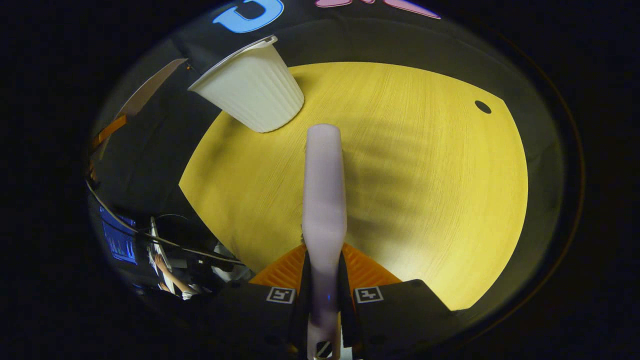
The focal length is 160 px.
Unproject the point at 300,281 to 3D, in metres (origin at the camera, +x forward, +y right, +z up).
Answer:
(0.082, -0.013, -0.070)

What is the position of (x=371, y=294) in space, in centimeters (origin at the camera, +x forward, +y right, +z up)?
(6.1, 2.7, -6.5)

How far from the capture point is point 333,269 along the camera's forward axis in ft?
0.328

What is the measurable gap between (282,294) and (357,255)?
0.238ft

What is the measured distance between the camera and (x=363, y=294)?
6.2 cm

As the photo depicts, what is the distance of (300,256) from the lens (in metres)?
0.114

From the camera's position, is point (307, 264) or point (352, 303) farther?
point (307, 264)

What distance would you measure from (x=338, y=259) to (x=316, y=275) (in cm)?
2.1

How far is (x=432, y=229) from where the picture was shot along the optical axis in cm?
18.0

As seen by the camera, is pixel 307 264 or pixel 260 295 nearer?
pixel 260 295

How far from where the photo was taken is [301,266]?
101 mm

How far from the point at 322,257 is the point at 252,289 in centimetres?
5.5

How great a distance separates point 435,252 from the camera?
16.7 cm

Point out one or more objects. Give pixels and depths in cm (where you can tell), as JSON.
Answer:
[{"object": "yellow wooden table", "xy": [425, 190], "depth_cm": 19.8}, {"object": "garbage bin", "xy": [252, 92]}, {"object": "screen", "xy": [117, 242]}]

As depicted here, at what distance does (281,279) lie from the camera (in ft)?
0.271

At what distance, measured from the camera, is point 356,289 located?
0.067 m

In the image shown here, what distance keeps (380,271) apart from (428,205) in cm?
15.7
